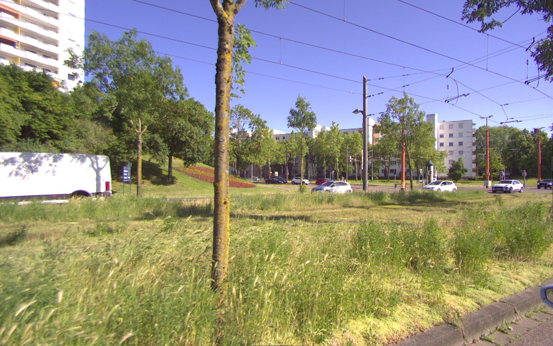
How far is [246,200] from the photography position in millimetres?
11746

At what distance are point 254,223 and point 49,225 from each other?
491cm

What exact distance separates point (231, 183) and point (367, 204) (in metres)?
21.8

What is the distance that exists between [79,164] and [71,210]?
629 cm

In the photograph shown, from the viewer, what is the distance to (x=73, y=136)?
2632cm

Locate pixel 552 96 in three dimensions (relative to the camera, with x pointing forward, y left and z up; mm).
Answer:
(6970, -6743, 1846)

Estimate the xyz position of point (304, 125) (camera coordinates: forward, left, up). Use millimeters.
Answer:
(17329, -1604, 2913)

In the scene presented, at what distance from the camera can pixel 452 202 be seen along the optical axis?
538 inches

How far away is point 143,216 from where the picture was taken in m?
8.40

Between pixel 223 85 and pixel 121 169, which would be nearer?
pixel 223 85

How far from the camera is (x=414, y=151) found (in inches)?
2855

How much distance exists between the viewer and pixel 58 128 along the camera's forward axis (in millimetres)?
25445

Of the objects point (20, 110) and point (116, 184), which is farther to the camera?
point (20, 110)

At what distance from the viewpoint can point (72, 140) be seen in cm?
2648

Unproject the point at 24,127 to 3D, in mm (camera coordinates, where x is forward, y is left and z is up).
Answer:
(25905, 23254, 4193)

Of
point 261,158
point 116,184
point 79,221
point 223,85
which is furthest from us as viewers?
point 261,158

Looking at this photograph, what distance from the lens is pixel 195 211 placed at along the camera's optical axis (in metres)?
9.82

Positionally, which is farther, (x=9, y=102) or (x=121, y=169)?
(x=9, y=102)

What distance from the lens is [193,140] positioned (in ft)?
92.9

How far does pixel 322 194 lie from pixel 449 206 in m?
5.66

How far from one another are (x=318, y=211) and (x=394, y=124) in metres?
17.0

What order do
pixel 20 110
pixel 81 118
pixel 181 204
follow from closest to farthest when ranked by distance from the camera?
pixel 181 204 < pixel 20 110 < pixel 81 118

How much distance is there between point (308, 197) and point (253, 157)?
29.9 metres
